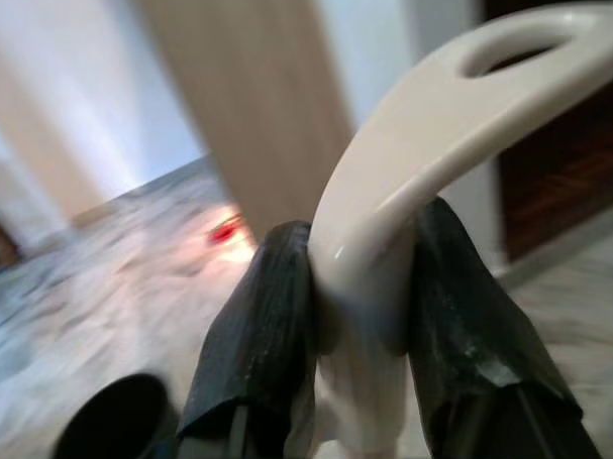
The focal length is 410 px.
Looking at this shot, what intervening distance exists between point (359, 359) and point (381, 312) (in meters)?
0.015

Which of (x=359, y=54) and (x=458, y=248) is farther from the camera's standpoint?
(x=359, y=54)

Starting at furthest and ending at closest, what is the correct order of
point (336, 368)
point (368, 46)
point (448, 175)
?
point (368, 46) > point (336, 368) > point (448, 175)

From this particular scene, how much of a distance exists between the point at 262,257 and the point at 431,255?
3.0cm

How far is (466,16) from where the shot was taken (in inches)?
33.39

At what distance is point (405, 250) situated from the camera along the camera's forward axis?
0.065m

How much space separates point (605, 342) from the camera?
910mm

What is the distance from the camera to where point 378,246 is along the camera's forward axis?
61 millimetres

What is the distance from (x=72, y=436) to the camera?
0.914m

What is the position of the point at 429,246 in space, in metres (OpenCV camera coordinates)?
(0.021, 0.003, 0.070)

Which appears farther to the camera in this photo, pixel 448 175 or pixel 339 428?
pixel 339 428

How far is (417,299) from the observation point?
67 mm

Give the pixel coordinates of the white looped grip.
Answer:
[444, 119]

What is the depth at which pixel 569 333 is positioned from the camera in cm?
94.8

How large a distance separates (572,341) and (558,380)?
1.062 meters

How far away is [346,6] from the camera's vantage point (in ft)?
2.960

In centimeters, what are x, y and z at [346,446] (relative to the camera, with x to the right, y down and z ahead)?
(1.0, 5.3, 10.0)

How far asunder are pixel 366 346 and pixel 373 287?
0.054ft
